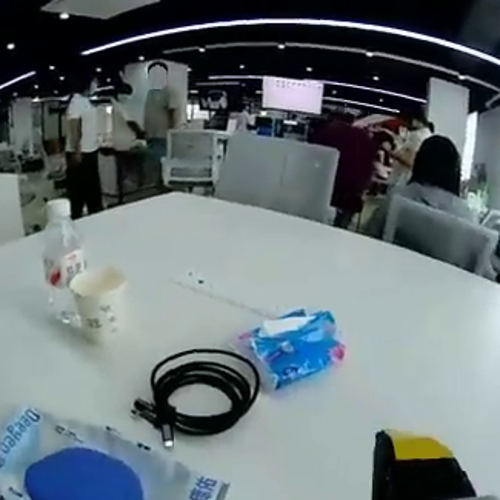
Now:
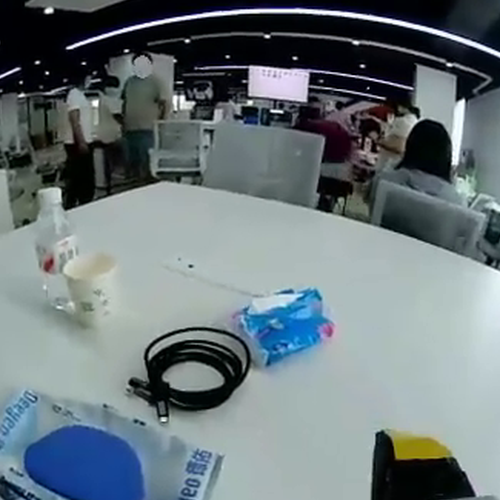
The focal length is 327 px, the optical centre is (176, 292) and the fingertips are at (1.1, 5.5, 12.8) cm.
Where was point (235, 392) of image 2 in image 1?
[242, 418]
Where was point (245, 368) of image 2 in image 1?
[253, 392]
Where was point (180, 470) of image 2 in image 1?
[184, 497]
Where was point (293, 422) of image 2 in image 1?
[300, 448]
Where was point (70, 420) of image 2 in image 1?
[72, 442]
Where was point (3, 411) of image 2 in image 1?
[4, 429]
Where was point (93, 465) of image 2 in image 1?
[94, 489]
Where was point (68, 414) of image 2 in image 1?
[71, 435]
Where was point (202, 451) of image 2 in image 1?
[206, 479]
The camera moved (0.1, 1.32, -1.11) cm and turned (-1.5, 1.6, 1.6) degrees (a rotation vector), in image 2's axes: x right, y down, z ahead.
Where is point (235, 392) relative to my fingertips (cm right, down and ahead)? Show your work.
Same point in image 1: (242, 418)
Lens distortion: too large to triangulate
Depth ≈ 34.7 cm
Right of the camera ≈ 6.5 cm
Down from the camera ≈ 11.1 cm
Offset = (right, down, depth) - fingertips = (6.5, 11.1, 34.7) - (1.1, 5.5, 12.8) = (5.4, 5.6, 21.9) cm
If I closed now, would that point be between the fingertips? no
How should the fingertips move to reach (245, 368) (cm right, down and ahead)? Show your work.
Same point in image 1: (253, 392)
Lens distortion: too large to triangulate
Depth ≈ 34.8 cm
Right of the camera ≈ 7.6 cm
Down from the camera ≈ 8.4 cm
Offset = (right, down, depth) - fingertips = (7.6, 8.4, 34.8) - (1.1, 5.5, 12.8) = (6.5, 2.9, 22.0) cm
If I closed now, would that point be between the fingertips? no
